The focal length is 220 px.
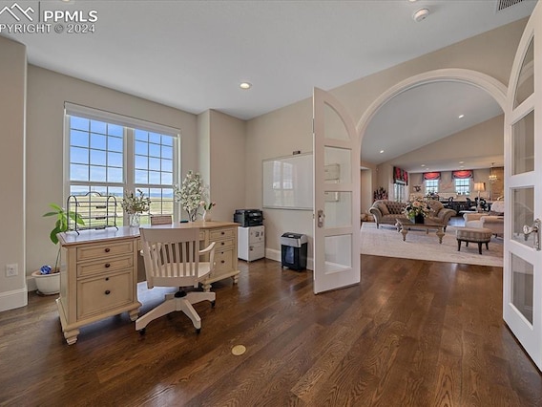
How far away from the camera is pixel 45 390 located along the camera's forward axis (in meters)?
1.39

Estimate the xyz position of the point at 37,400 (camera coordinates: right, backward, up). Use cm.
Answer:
(-128, -132, -109)

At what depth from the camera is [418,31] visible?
2113mm

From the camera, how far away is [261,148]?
4.34 meters

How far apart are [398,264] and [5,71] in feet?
18.1

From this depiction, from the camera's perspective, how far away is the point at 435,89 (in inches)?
174

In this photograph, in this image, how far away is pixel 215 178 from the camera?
13.7 ft

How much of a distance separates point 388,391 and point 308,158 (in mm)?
2967

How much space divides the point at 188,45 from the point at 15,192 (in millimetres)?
2358

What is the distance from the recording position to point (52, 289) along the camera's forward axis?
276 cm

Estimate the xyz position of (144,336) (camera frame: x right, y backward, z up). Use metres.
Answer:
(-1.02, -1.90, -1.09)

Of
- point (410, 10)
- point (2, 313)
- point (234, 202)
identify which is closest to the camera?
point (410, 10)

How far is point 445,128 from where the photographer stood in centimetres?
711

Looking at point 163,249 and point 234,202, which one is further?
point 234,202

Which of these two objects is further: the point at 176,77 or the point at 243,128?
the point at 243,128

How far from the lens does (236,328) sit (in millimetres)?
1976

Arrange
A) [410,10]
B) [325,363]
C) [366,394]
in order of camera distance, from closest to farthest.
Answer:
1. [366,394]
2. [325,363]
3. [410,10]

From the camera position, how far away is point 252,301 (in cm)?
247

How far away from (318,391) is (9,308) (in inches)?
123

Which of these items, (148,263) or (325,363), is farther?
(148,263)

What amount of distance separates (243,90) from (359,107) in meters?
1.70

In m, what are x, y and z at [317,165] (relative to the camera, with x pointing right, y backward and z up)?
(0.54, -2.53, 0.43)

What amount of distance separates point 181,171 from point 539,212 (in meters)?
4.43
